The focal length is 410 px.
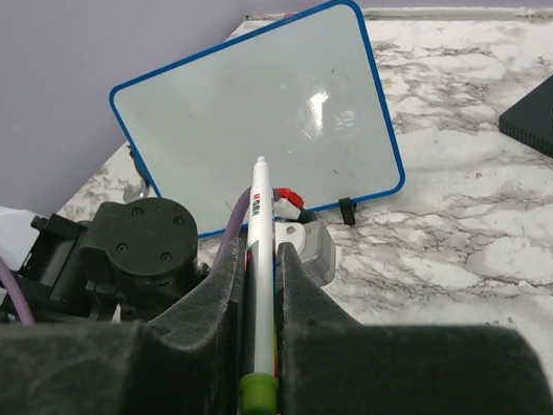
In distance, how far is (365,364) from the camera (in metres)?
0.03

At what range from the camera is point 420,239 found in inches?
16.99

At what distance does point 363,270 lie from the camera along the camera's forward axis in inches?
17.19

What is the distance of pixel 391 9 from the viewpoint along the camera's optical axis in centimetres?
72.6

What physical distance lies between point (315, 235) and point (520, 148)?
0.32 metres

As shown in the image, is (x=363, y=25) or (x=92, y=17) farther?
(x=92, y=17)

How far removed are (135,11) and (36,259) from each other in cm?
67.8

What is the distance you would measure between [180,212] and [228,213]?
24.8 cm

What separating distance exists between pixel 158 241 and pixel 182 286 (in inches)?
1.32

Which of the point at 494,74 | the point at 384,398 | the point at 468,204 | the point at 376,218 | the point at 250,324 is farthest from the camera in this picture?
the point at 494,74

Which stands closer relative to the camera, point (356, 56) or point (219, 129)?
point (356, 56)

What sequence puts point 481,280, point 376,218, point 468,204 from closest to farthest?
point 481,280
point 468,204
point 376,218

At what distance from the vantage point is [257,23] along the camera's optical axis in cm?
92.1

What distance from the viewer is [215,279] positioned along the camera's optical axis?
0.353ft

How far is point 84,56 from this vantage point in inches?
30.12

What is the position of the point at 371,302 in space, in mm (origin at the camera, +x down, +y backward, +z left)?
(95, -412, -95)

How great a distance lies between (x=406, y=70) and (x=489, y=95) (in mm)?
137

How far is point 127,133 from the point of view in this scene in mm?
487

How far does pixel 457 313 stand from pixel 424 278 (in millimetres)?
46

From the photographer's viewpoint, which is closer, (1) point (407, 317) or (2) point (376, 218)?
(1) point (407, 317)

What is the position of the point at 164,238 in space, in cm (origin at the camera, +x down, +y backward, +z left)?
(1.9, -25.3, 6.8)

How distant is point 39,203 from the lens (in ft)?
2.57

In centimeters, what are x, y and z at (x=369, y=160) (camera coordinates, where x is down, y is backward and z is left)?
(-5.1, -44.3, -10.1)
